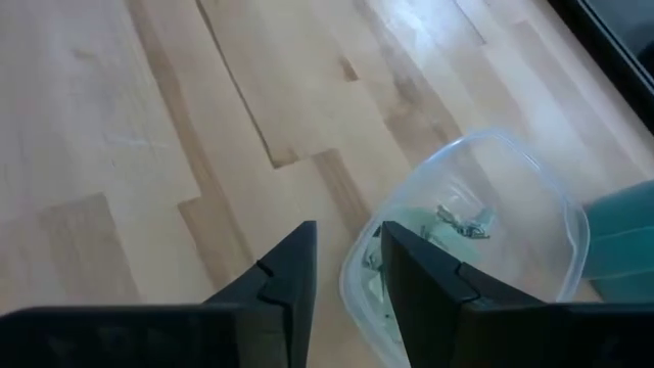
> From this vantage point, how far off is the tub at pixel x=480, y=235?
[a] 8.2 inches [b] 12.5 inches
[a] 8.2 inches
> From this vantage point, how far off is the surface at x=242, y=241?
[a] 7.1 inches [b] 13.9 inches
[a] 7.1 inches
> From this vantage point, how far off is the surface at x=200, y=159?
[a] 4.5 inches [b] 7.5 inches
[b] 7.5 inches
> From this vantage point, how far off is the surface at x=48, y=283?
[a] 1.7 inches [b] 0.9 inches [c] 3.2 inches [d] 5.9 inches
[d] 5.9 inches
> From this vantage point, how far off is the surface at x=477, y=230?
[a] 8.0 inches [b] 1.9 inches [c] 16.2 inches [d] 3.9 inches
[a] 8.0 inches
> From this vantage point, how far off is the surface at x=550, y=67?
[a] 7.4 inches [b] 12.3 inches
[b] 12.3 inches
